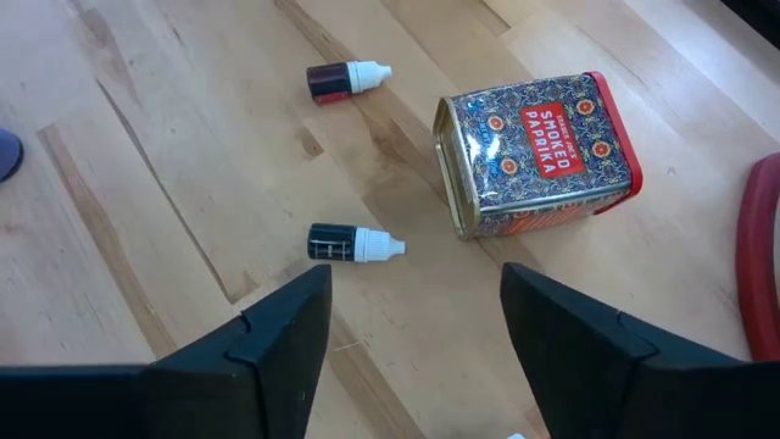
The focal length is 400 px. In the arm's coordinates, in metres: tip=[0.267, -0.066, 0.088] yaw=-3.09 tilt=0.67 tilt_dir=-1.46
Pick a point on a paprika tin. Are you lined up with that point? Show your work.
Paprika tin: at (535, 154)
Spot straight below the gripper: (416, 314)
Gap right in the image ≈ 0.056 m
Gap up in the image ≈ 0.068 m
Image right, in the arm's axes = (cos(yaw), sin(yaw)) = (cos(-3.09), sin(-3.09)) = (-0.999, -0.052)
Image up, in the arm's axes = (-sin(yaw), cos(yaw)) = (0.052, -0.999)
Move = gap right * image right + gap up * image up = 0.056 * (-0.999, -0.052) + 0.068 * (0.052, -0.999) = (-0.052, -0.071) m
Goal = tip + move = (0.267, -0.066) + (-0.052, -0.071) = (0.215, -0.137) m
Distance to move = sqrt((-0.052)^2 + (-0.071)^2) = 0.088 m
Lined up (within 0.02 m)? 0.088 >= 0.02, so no
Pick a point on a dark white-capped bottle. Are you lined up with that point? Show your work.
Dark white-capped bottle: at (351, 244)
Spot straight below the gripper: (416, 314)
Gap right in the image ≈ -0.031 m
Gap up in the image ≈ 0.033 m
Image right, in the arm's axes = (cos(yaw), sin(yaw)) = (cos(-3.09), sin(-3.09)) = (-0.999, -0.052)
Image up, in the arm's axes = (-sin(yaw), cos(yaw)) = (0.052, -0.999)
Move = gap right * image right + gap up * image up = -0.031 * (-0.999, -0.052) + 0.033 * (0.052, -0.999) = (0.033, -0.031) m
Goal = tip + move = (0.267, -0.066) + (0.033, -0.031) = (0.300, -0.097) m
Distance to move = sqrt(0.033^2 + (-0.031)^2) = 0.045 m
Lined up (within 0.02 m)? 0.045 >= 0.02, so no
